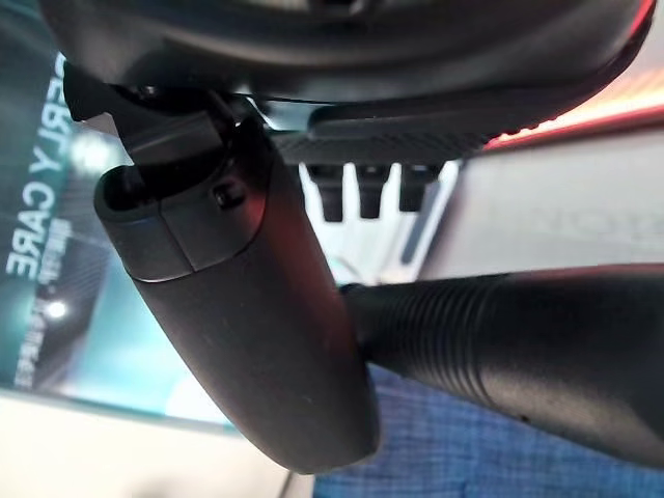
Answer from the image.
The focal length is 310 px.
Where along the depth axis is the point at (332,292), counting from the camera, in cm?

7.0

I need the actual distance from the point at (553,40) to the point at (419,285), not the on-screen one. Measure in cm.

6.4

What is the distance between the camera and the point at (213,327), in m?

0.060

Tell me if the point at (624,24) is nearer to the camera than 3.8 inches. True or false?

True

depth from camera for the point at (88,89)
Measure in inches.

2.1

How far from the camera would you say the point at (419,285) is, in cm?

9.5

